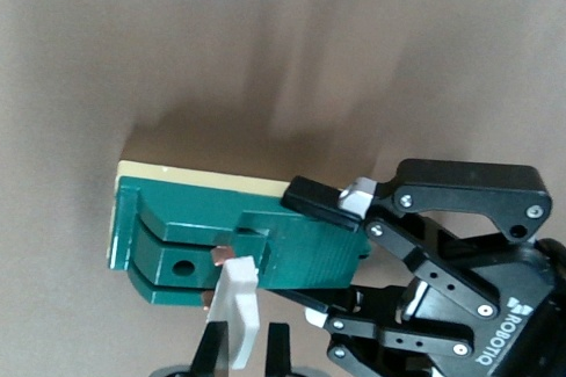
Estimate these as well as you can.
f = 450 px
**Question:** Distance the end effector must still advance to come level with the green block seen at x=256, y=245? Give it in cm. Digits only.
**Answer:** 2.1

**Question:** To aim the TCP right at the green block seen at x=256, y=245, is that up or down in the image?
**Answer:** up

